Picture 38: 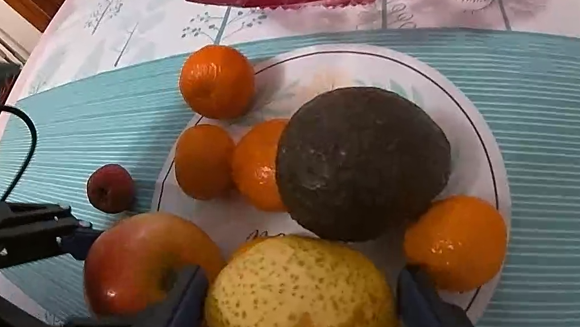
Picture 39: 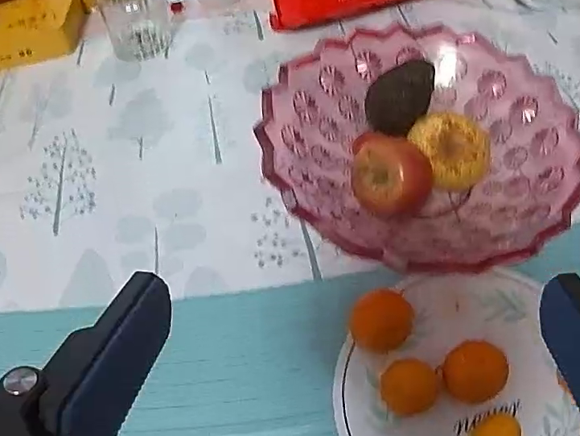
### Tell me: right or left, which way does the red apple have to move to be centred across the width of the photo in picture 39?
Left.

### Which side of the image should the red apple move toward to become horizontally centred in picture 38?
Right.

